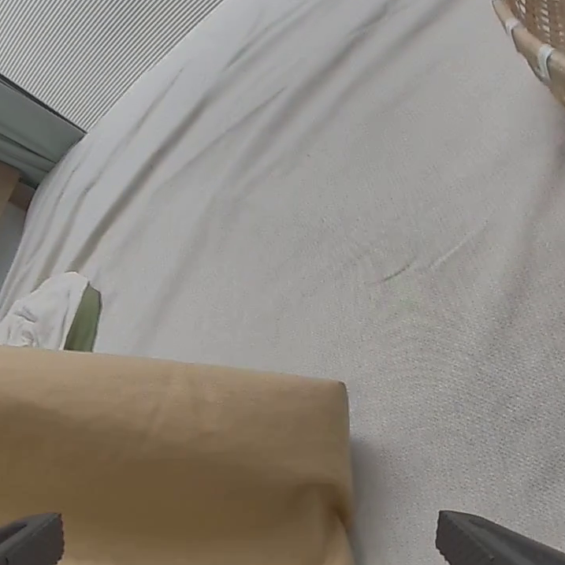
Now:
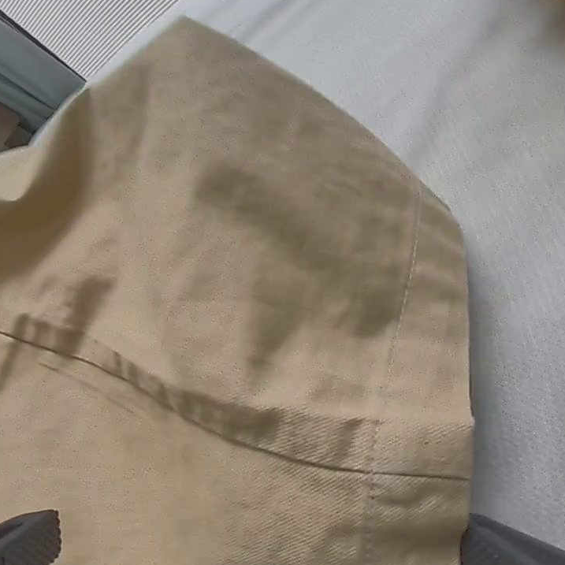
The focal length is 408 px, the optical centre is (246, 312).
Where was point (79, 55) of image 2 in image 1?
[74, 105]
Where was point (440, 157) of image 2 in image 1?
[536, 303]
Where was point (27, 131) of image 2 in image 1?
[29, 186]
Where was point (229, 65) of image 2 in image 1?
moved
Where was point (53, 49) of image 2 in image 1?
[47, 102]
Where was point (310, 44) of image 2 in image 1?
[368, 140]
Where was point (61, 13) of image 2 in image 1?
[52, 65]
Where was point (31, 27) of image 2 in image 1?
[22, 82]
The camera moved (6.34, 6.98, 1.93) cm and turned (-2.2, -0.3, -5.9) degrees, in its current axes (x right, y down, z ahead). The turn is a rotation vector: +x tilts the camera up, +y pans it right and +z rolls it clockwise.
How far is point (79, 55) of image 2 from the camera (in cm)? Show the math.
Match in image 1: (74, 105)
Lens distortion: too large to triangulate
Estimated depth: about 116.2 cm
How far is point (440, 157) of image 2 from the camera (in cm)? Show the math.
Match in image 1: (536, 303)
Lens distortion: too large to triangulate
Estimated depth: about 15.7 cm
